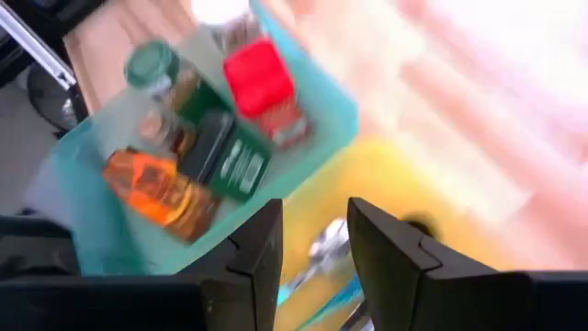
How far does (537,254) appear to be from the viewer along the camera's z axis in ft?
0.751

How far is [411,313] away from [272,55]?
0.704 ft

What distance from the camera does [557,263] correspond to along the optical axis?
0.224 metres

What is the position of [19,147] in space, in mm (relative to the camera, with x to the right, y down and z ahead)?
(-387, -25, 421)

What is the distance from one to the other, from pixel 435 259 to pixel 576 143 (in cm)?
27.1

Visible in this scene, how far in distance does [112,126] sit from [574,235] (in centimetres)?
42.0

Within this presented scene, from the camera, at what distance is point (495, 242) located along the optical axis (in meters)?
0.238

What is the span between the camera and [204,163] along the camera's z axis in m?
0.221

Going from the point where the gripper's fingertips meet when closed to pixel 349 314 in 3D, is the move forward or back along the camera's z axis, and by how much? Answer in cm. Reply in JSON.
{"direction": "forward", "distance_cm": 12.8}

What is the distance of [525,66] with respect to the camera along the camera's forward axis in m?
0.267

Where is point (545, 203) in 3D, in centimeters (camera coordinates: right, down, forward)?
(20.2, 3.0, 23.6)

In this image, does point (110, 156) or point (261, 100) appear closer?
point (261, 100)

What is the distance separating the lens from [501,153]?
0.254 m

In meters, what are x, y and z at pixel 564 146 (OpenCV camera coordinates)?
(0.223, -0.015, 0.243)

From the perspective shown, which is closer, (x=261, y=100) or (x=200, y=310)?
(x=200, y=310)

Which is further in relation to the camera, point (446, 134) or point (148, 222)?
point (148, 222)

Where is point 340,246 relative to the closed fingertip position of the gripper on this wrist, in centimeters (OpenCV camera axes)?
(2.8, 4.7, 13.3)

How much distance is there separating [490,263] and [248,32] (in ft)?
0.894

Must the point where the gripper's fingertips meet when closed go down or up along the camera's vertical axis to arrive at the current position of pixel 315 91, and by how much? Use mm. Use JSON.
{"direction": "up", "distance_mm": 86}

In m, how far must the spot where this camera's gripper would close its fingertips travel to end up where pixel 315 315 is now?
0.173

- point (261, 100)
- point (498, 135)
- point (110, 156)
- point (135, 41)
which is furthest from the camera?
point (135, 41)

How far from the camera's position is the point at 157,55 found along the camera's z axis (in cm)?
23.5

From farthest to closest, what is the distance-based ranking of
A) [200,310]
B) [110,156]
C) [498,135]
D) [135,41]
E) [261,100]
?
[135,41] > [110,156] > [498,135] > [261,100] > [200,310]

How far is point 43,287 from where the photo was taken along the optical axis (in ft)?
0.114

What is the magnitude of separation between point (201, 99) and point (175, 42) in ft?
0.592

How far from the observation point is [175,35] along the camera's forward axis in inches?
15.70

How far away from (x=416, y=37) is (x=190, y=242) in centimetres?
30.7
